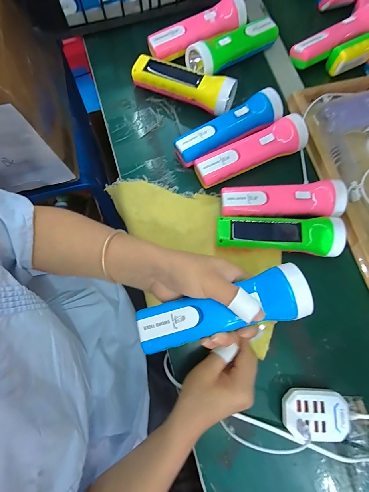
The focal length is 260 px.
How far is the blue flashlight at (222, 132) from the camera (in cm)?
39.6
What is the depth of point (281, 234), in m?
0.335
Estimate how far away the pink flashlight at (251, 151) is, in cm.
38.8
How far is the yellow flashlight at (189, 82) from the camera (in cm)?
41.1
